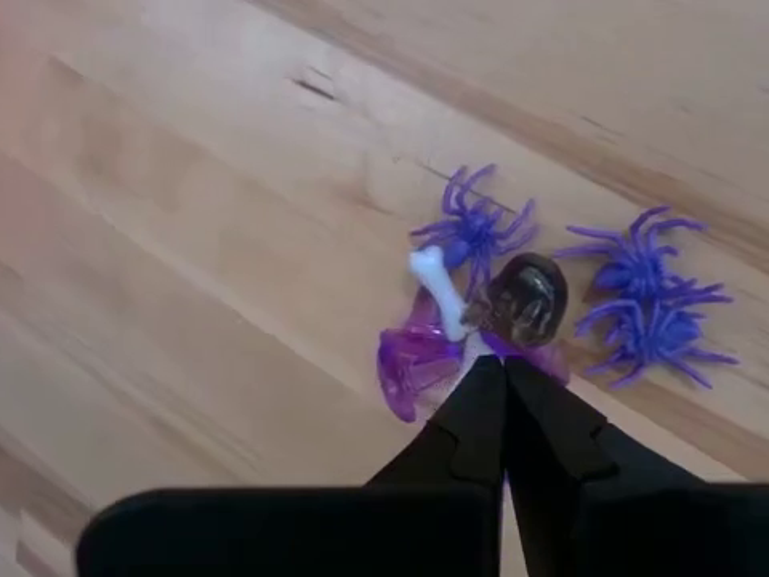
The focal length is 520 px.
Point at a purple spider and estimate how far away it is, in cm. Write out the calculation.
Location: (465, 233)
Endpoints: (443, 193), (505, 254)
Span in the image = sqrt((505 - 443)^2 + (254 - 193)^2) = 87 px
Real span ≈ 2.2 cm
Depth = focal length * real span / span in the image = 520 * 2.2 / 87 = 13.1 cm
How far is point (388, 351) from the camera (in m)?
0.144
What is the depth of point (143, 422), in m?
0.202
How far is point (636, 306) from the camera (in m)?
0.117
